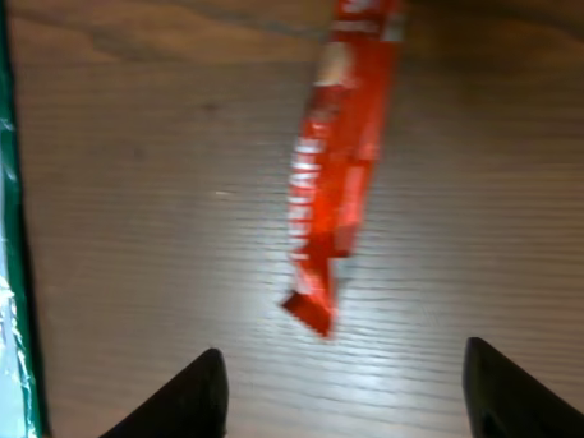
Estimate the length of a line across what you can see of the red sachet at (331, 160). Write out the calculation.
Physical size ~ 3.2 cm
Edges: (293, 151), (371, 170)
Apparent size = sqrt((371 - 293)**2 + (170 - 151)**2) = 80 px
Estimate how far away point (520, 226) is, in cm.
16.6
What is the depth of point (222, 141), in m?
0.169
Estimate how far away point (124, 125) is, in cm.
17.2
